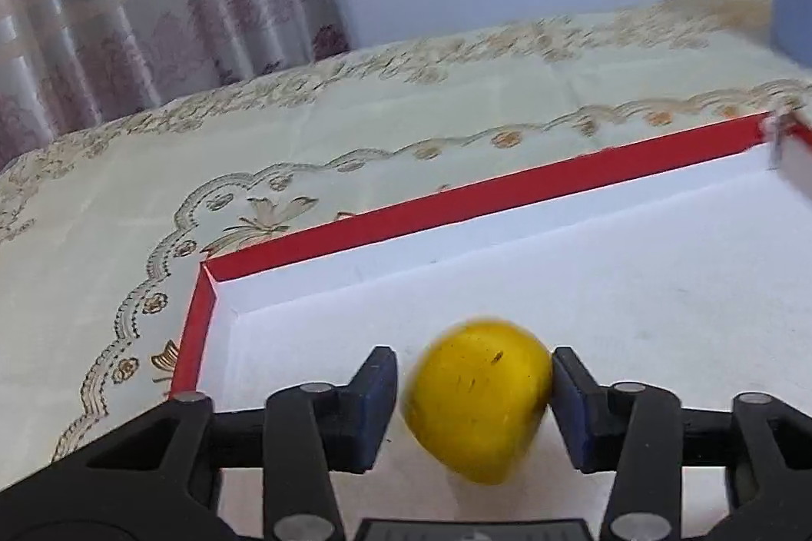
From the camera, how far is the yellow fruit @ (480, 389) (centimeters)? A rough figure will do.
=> about 13 centimeters
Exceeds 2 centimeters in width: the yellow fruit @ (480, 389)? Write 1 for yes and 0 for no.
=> 1
